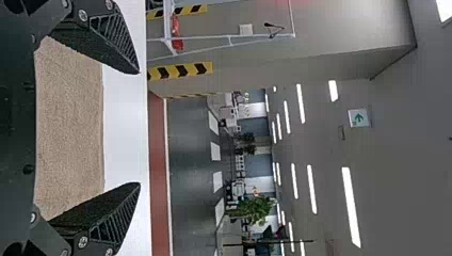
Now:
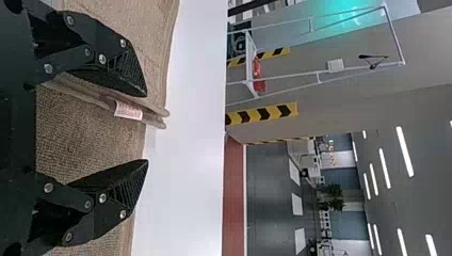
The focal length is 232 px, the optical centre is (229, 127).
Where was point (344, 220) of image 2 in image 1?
[255, 161]
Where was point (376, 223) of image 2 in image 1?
[279, 161]
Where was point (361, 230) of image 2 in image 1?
[268, 168]
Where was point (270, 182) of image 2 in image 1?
[190, 133]
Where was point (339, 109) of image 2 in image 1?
[247, 69]
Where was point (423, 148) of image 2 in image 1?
[312, 101]
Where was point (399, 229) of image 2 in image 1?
[292, 164]
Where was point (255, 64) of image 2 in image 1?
[173, 21]
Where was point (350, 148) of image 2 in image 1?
[263, 100]
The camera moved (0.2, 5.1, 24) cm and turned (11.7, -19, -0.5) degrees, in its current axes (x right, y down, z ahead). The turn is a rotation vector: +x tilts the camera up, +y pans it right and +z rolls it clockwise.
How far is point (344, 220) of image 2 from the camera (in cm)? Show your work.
In image 1: (255, 161)
Lens distortion: small
Corrected for the turn = (255, 161) rotated by (-11.7, 19, 0.5) degrees = (343, 219)
Parallax in x = 343 - 344 = -1 px, too small to triangulate
Estimated depth: about 1219.6 cm
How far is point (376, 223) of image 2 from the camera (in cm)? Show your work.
In image 1: (279, 161)
Lens distortion: small
Corrected for the turn = (279, 161) rotated by (-11.7, 19, 0.5) degrees = (375, 222)
Parallax in x = 375 - 376 = -1 px, too small to triangulate
Estimated depth: about 899.7 cm
